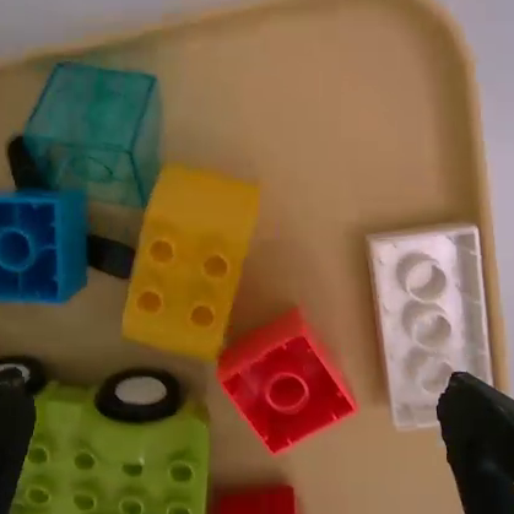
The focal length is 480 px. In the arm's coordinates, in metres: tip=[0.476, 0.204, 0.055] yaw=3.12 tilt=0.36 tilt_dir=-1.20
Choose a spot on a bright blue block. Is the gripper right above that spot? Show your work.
Bright blue block: pixel (23, 248)
Going straight down, the gripper lands at: (263, 299)
Gap right in the image: about -0.070 m
Gap up in the image: about 0.020 m
Image right, in the arm's axes = (cos(yaw), sin(yaw)) = (cos(3.12), sin(3.12)) = (-1.000, 0.022)
Image up, in the arm's axes = (-sin(yaw), cos(yaw)) = (-0.022, -1.000)
Move = gap right * image right + gap up * image up = -0.070 * (-1.000, 0.022) + 0.020 * (-0.022, -1.000) = (0.070, -0.022) m
New position = tip + move = (0.476, 0.204) + (0.070, -0.022) = (0.546, 0.182) m
Distance to move = sqrt(0.070^2 + (-0.022)^2) = 0.073 m
Lined up (within 0.02 m)? 0.073 >= 0.02, so no
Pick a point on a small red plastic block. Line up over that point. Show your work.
Small red plastic block: pixel (287, 379)
Going straight down, the gripper lands at: (263, 299)
Gap right in the image: about 0.009 m
Gap up in the image: about -0.021 m
Image right, in the arm's axes = (cos(yaw), sin(yaw)) = (cos(3.12), sin(3.12)) = (-1.000, 0.022)
Image up, in the arm's axes = (-sin(yaw), cos(yaw)) = (-0.022, -1.000)
Move = gap right * image right + gap up * image up = 0.009 * (-1.000, 0.022) + (-0.021) * (-0.022, -1.000) = (-0.009, 0.021) m
New position = tip + move = (0.476, 0.204) + (-0.009, 0.021) = (0.467, 0.225) m
Distance to move = sqrt((-0.009)^2 + 0.021^2) = 0.023 m
Lined up already (within 0.02 m)? 0.023 >= 0.02, so no
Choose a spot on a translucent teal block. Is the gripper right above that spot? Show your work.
Translucent teal block: pixel (92, 129)
Going straight down, the gripper lands at: (263, 299)
Gap right in the image: about -0.046 m
Gap up in the image: about 0.056 m
Image right, in the arm's axes = (cos(yaw), sin(yaw)) = (cos(3.12), sin(3.12)) = (-1.000, 0.022)
Image up, in the arm's axes = (-sin(yaw), cos(yaw)) = (-0.022, -1.000)
Move = gap right * image right + gap up * image up = -0.046 * (-1.000, 0.022) + 0.056 * (-0.022, -1.000) = (0.045, -0.057) m
New position = tip + move = (0.476, 0.204) + (0.045, -0.057) = (0.521, 0.147) m
Distance to move = sqrt(0.045^2 + (-0.057)^2) = 0.073 m
Lined up (within 0.02 m)? 0.073 >= 0.02, so no
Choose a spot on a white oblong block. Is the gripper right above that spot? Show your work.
White oblong block: pixel (428, 324)
Going straight down, the gripper lands at: (263, 299)
Gap right in the image: about 0.053 m
Gap up in the image: about -0.005 m
Image right, in the arm's axes = (cos(yaw), sin(yaw)) = (cos(3.12), sin(3.12)) = (-1.000, 0.022)
Image up, in the arm's axes = (-sin(yaw), cos(yaw)) = (-0.022, -1.000)
Move = gap right * image right + gap up * image up = 0.053 * (-1.000, 0.022) + (-0.005) * (-0.022, -1.000) = (-0.053, 0.006) m
New position = tip + move = (0.476, 0.204) + (-0.053, 0.006) = (0.423, 0.210) m
Distance to move = sqrt((-0.053)^2 + 0.006^2) = 0.053 m
Lined up (within 0.02 m)? 0.053 >= 0.02, so no
